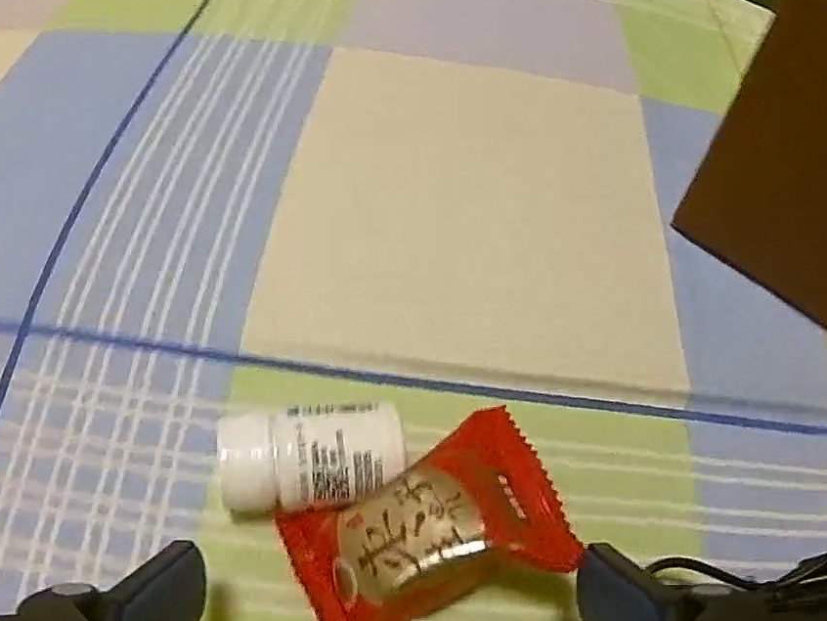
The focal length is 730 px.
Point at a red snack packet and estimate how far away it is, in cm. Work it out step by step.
Position in the image: (474, 507)
Edge pixels: (313, 606), (549, 483)
Apparent size = √((549 - 313)² + (606 - 483)²) = 266 px
True size ≈ 6.6 cm
Distance from the camera = focal length × true size / apparent size = 730 × 6.6 / 266 = 18.1 cm
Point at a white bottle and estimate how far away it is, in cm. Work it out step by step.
Position in the image: (301, 458)
Edge pixels: (218, 466), (405, 449)
Apparent size = √((405 - 218)² + (466 - 449)²) = 188 px
True size ≈ 4.7 cm
Distance from the camera = focal length × true size / apparent size = 730 × 4.7 / 188 = 18.2 cm
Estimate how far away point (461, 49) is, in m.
0.319
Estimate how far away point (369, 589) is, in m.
0.162
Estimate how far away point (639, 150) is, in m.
0.295
